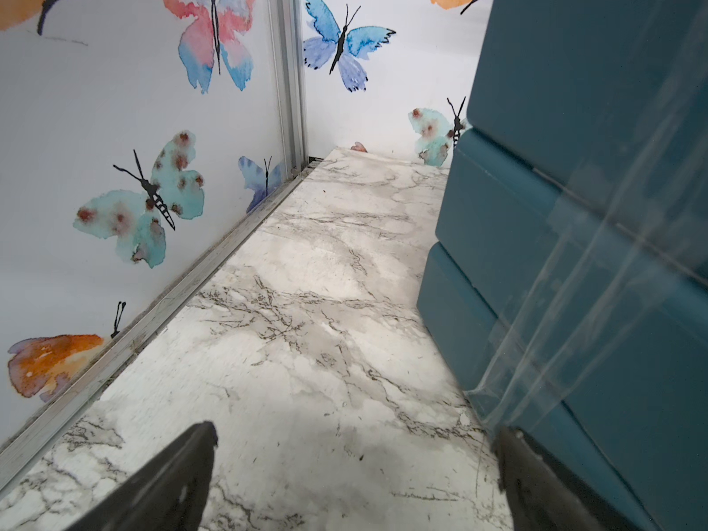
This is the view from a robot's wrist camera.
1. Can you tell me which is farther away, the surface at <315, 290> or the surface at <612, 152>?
the surface at <315, 290>
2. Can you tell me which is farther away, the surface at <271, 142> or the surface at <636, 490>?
the surface at <271, 142>
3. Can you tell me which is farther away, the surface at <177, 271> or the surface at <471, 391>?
the surface at <177, 271>
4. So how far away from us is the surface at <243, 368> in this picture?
22.7 centimetres
